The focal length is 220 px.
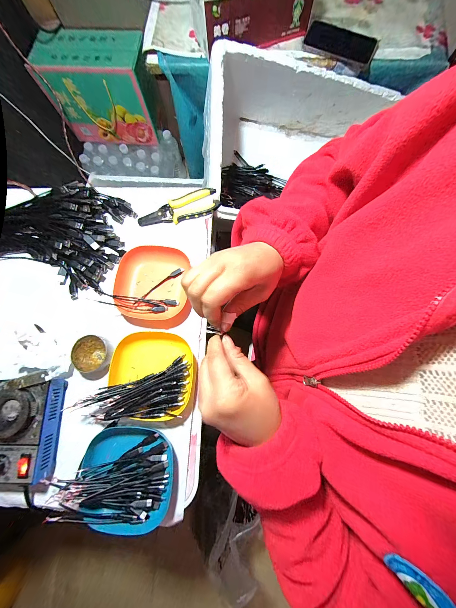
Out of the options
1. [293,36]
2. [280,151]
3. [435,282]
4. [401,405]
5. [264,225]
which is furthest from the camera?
[280,151]

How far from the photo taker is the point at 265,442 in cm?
20.2

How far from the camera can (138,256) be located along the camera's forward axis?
0.42 meters

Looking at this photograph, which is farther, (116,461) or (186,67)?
(186,67)

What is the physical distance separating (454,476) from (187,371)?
323 mm

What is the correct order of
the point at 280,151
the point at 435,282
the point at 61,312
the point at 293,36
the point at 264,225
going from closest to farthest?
the point at 435,282, the point at 264,225, the point at 61,312, the point at 293,36, the point at 280,151

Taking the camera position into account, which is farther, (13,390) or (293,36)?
(293,36)

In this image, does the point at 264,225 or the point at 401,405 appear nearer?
the point at 401,405

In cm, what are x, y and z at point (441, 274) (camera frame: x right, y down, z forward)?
(14.9, -2.0, 15.4)

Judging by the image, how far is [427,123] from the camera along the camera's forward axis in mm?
166

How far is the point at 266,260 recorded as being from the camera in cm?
22.9

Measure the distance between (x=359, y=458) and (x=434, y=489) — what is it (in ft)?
0.17

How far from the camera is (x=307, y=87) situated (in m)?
0.52

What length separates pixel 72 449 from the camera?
357 millimetres

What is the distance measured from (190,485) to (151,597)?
963 millimetres

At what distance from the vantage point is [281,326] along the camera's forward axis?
0.36 meters

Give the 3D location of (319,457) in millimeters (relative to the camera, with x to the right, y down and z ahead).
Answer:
(84, 142, 203)

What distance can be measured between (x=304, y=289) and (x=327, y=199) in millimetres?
120

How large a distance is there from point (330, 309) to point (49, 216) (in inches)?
21.05

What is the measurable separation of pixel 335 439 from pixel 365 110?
78.2 cm

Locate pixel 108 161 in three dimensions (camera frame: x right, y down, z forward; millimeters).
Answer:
(-470, -558, 863)

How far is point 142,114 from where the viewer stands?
73.4 cm

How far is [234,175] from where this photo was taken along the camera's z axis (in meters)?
0.63
